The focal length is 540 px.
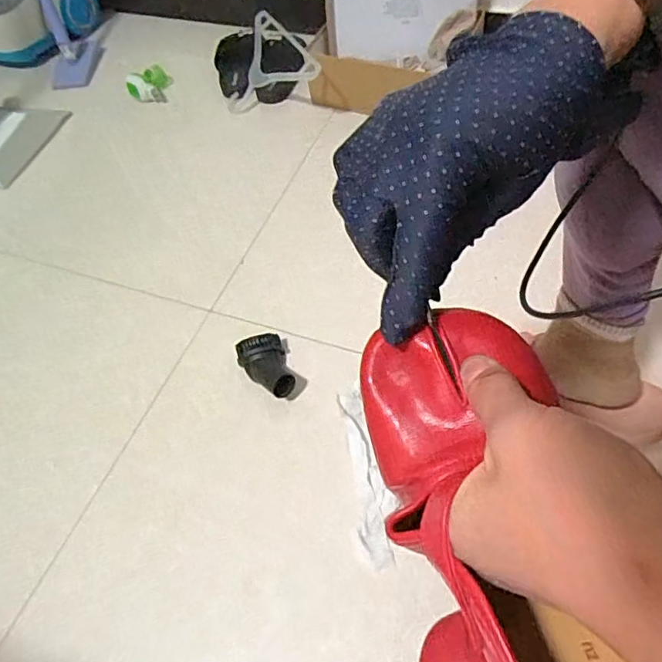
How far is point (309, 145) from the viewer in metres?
1.076

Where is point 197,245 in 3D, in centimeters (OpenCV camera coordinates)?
(-24.1, -15.9, 97.8)

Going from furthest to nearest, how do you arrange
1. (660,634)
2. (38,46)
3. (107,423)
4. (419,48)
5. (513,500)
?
1. (38,46)
2. (419,48)
3. (107,423)
4. (513,500)
5. (660,634)

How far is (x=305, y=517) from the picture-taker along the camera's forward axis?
689mm

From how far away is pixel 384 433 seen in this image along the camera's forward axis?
252 mm

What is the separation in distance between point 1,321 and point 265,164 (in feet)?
1.767

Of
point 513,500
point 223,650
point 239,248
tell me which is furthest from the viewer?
point 239,248

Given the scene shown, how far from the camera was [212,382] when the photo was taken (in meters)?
0.812

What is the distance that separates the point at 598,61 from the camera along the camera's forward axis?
0.718 feet

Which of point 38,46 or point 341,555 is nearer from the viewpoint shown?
point 341,555

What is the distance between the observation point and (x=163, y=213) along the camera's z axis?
3.467 ft

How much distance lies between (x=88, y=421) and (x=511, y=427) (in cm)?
74.4

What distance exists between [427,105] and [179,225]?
0.884 metres

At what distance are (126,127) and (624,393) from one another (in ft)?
3.725

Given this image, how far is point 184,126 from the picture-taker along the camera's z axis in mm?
1195

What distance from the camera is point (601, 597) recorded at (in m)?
0.150

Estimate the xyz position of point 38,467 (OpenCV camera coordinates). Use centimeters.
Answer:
(-39.0, 17.8, 76.6)

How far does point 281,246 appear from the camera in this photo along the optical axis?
0.939 meters

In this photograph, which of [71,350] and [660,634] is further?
[71,350]

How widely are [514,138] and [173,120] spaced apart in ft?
3.816

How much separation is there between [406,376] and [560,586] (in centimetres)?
10.8

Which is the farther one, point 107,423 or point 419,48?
point 419,48

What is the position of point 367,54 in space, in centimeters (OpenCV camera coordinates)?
(8.2, -61.8, 113.5)
